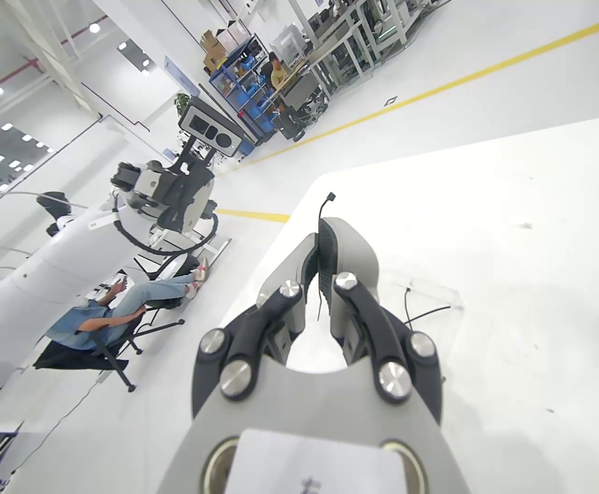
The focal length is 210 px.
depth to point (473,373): 20.7 centimeters
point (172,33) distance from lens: 362.3 centimeters
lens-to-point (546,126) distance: 102.7 centimeters
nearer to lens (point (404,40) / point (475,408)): Point (475,408)
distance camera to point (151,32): 345.3 centimeters
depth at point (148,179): 17.3 centimeters
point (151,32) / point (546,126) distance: 535.0 centimeters
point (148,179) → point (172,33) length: 539.3 centimeters
